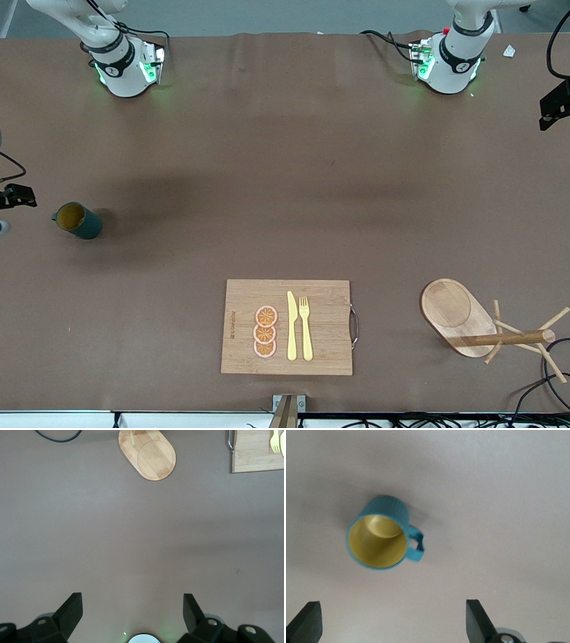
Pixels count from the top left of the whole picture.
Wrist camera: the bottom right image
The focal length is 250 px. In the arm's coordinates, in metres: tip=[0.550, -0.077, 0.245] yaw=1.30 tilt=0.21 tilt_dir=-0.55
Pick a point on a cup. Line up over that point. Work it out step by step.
Cup: at (378, 542)
Where the gripper would land: (410, 504)
Offset right in the image ≈ -0.052 m
Offset up in the image ≈ -0.060 m
Image right, in the arm's axes = (cos(yaw), sin(yaw)) = (cos(1.30), sin(1.30)) = (0.267, 0.964)
Image up, in the arm's axes = (-sin(yaw), cos(yaw)) = (-0.964, 0.267)
Move = offset right × image right + offset up × image up = -0.052 × (0.267, 0.964) + (-0.060) × (-0.964, 0.267) = (0.044, -0.066) m
New position = tip + move = (0.550, -0.077) + (0.044, -0.066) = (0.594, -0.143) m
Distance to move = √(0.044² + (-0.066)²) = 0.079 m
Lined up to begin with (within 0.02 m)? 0.079 ≥ 0.02, so no
